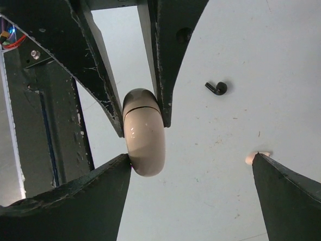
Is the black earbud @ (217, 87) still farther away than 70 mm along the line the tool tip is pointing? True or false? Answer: true
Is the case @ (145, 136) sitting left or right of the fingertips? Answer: left
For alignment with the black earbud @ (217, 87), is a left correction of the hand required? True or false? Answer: false
